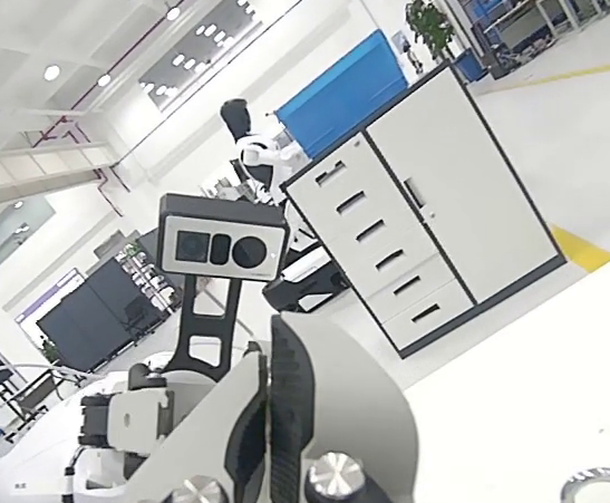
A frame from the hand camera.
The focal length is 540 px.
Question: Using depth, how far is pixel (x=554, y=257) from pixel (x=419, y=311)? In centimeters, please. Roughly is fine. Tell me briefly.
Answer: Straight-line distance, pixel (x=554, y=257) to pixel (x=419, y=311): 47cm.

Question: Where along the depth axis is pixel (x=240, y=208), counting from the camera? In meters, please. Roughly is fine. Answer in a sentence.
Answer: Looking through the camera, pixel (x=240, y=208) is about 0.27m away.

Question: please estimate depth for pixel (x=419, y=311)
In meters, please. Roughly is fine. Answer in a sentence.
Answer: The estimated depth of pixel (x=419, y=311) from the camera is 1.81m.

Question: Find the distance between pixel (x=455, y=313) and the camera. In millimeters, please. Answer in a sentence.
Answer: In this image, the depth of pixel (x=455, y=313) is roughly 1831mm.

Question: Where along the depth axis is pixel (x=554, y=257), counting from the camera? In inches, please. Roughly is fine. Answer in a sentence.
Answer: Pixel (x=554, y=257) appears at a camera distance of 73in.

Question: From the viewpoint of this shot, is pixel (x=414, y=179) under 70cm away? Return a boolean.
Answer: false

